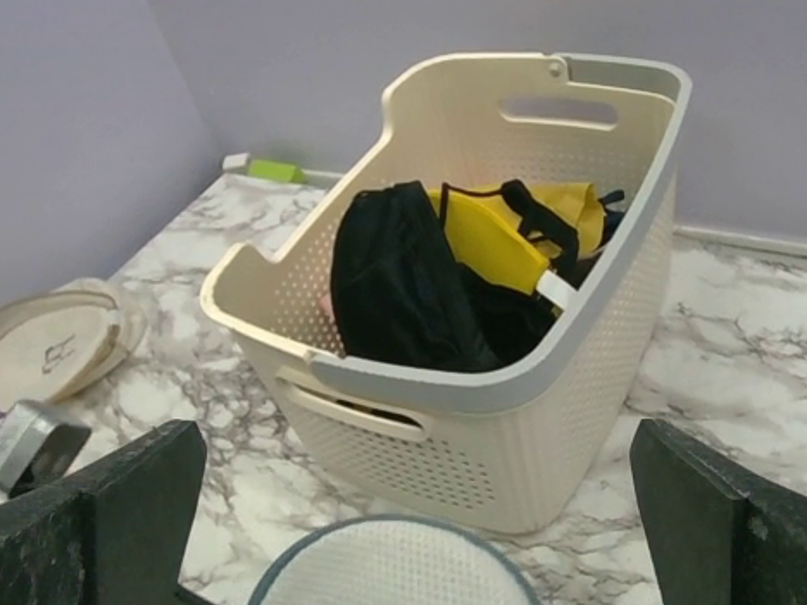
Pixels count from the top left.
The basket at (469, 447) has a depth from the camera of 18.4 inches.
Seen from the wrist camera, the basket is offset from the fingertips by 0.9 inches right.
